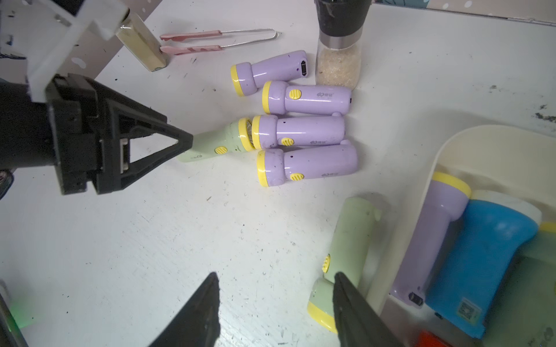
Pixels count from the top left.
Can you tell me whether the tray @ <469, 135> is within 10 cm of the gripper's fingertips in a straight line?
No
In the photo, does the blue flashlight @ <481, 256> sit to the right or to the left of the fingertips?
Right
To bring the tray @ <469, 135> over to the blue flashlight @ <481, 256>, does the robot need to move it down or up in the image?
Down
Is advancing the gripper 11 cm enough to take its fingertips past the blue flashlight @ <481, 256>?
Yes
